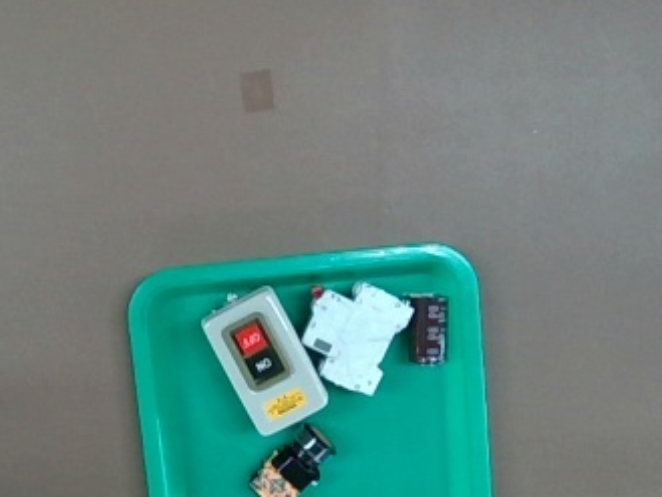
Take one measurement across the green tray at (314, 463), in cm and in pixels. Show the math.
Actual size ≈ 26.6 cm
Edges: (146, 480), (487, 446)
Size in pixels = √((487 − 146)² + (480 − 446)²) = 343 px
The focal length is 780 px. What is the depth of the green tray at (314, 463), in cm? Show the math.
Depth = focal length × actual size ÷ size in pixels = 780 × 26.6 ÷ 343 = 60.5 cm
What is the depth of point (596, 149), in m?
0.593
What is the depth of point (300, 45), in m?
0.582
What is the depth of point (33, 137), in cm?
59.0
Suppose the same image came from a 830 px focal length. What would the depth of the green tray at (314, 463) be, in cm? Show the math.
Depth = focal length × actual size ÷ size in pixels = 830 × 26.6 ÷ 343 = 64.4 cm
